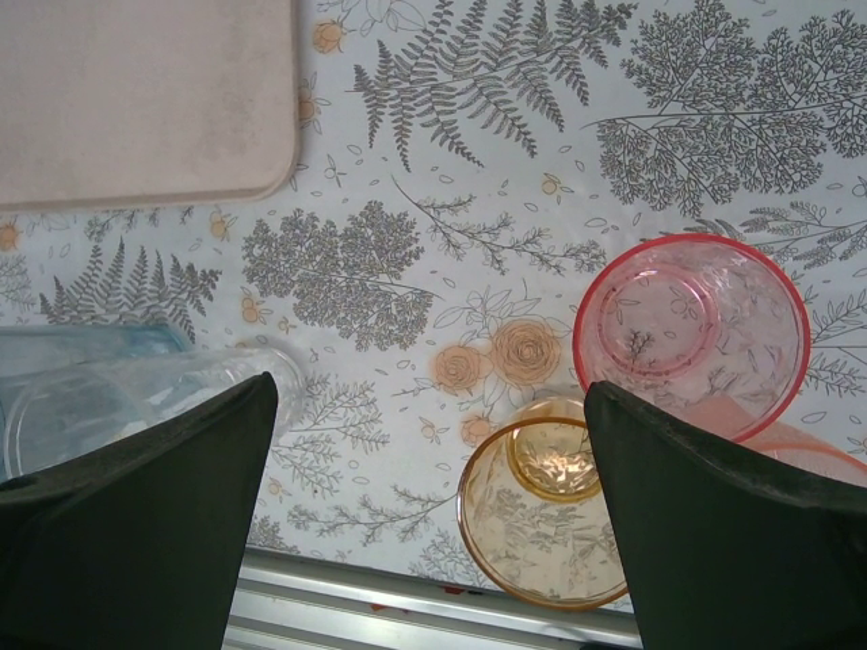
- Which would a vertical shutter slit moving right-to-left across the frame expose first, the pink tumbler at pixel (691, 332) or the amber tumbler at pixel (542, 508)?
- The pink tumbler
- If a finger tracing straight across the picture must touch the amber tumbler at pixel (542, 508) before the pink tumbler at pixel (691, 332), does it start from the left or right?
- Left
